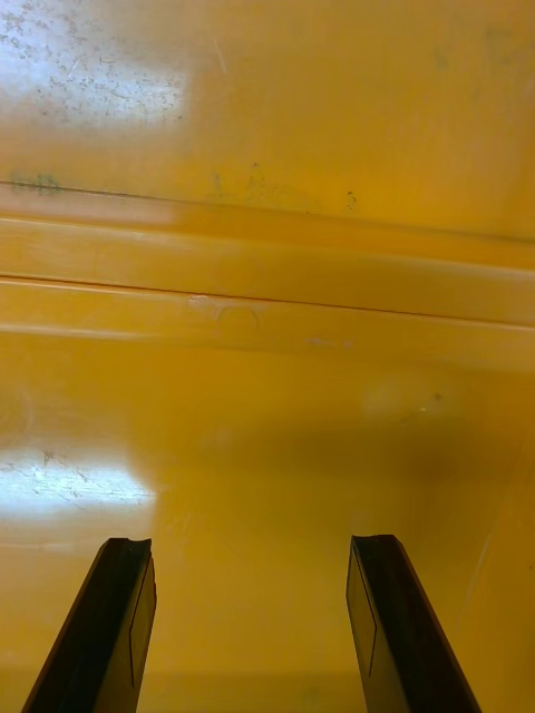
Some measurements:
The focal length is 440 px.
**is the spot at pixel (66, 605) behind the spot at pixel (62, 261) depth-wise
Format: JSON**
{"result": true}

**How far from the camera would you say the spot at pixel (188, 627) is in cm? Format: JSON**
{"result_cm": 24.6}

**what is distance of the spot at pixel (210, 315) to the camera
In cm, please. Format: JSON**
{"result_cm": 11.6}

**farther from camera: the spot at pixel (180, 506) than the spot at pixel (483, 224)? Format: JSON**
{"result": true}

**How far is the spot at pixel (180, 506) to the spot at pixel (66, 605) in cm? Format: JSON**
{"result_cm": 9.3}

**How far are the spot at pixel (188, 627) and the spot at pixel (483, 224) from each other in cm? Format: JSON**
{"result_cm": 25.6}

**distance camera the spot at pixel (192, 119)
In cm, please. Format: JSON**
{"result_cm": 15.7}

